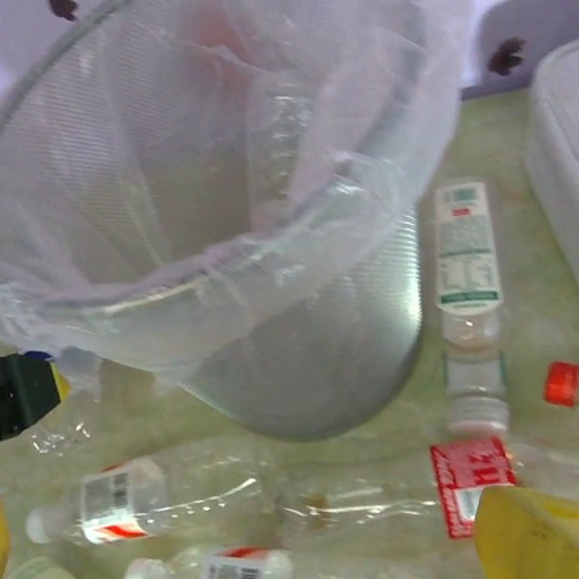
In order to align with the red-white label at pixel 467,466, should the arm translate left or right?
right
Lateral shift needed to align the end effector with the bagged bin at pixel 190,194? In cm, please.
3.7 cm to the left
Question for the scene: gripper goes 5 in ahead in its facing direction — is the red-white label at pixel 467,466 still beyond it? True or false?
true
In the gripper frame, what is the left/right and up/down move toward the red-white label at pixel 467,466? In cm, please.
15.0 cm to the right, then 15.2 cm down
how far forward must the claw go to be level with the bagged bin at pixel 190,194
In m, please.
approx. 0.377 m
